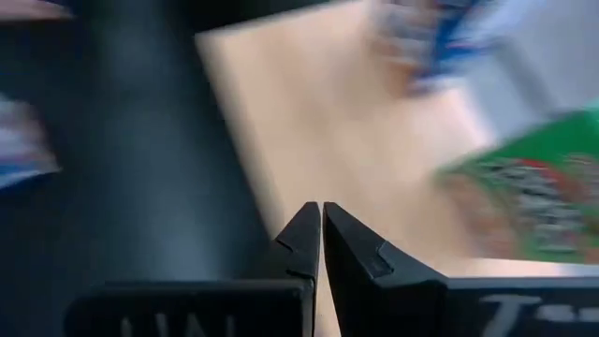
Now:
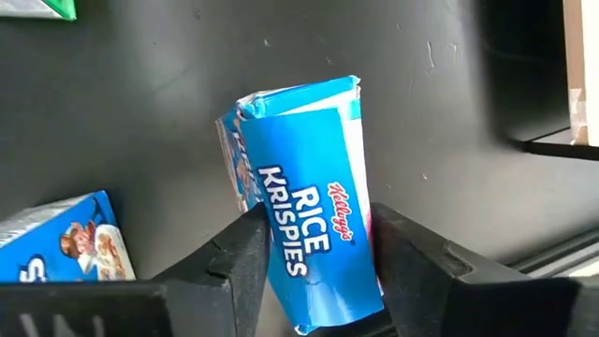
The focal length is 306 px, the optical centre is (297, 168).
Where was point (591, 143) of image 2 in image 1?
out of view
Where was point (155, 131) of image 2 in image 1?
out of view
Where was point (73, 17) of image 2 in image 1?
out of view
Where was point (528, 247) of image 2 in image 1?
out of view
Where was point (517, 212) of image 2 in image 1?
out of view
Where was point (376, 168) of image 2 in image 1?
out of view
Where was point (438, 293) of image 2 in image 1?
on the gripper
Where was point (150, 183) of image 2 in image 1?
out of view
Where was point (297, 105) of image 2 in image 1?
out of view
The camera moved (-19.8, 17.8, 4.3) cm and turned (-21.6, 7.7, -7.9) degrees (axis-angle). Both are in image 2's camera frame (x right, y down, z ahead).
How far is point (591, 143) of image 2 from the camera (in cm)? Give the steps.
Match in image 1: out of view, so can't triangulate
Estimated depth ≈ 21.9 cm
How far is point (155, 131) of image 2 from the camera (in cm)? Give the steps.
Match in image 1: out of view, so can't triangulate
Estimated depth ≈ 19.1 cm
